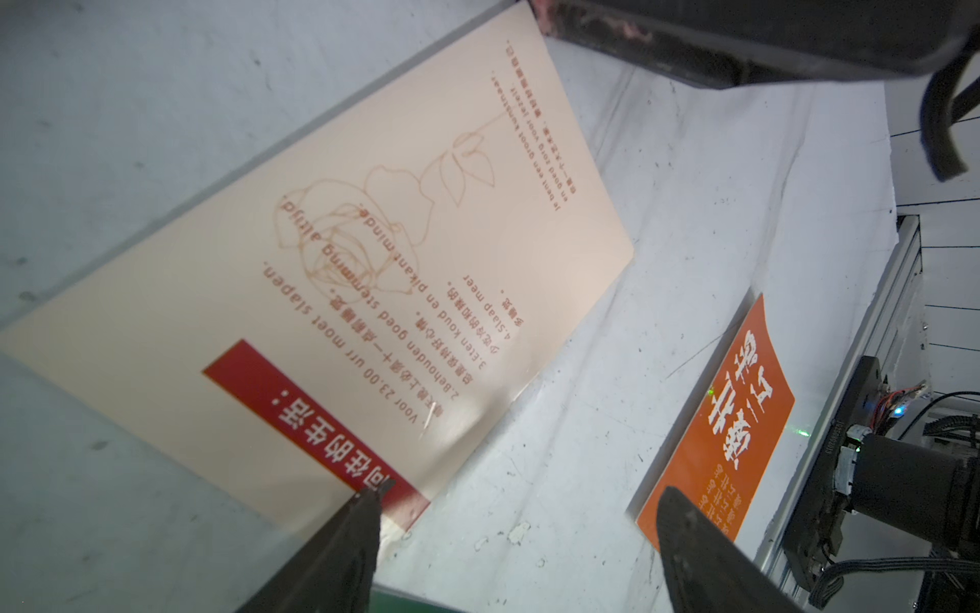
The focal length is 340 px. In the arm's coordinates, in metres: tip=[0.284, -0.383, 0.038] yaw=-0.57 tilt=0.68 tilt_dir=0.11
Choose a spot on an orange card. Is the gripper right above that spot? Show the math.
Orange card: pixel (716, 467)
Going straight down, the gripper lands at: (474, 470)
Error right in the image: about 0.150 m
Error up in the image: about -0.039 m
Image right, in the arm's axes = (cos(yaw), sin(yaw)) = (cos(-0.57), sin(-0.57)) = (0.842, -0.540)
Image up, in the arm's axes = (-sin(yaw), cos(yaw)) = (0.540, 0.842)
Move = error right * image right + error up * image up = 0.150 * (0.842, -0.540) + (-0.039) * (0.540, 0.842) = (0.105, -0.114) m
Goal = tip + move = (0.284, -0.383) + (0.105, -0.114) = (0.389, -0.497) m
Length of the move = sqrt(0.105^2 + (-0.114)^2) = 0.155 m
Lined up (within 0.02 m)? 0.155 >= 0.02, so no
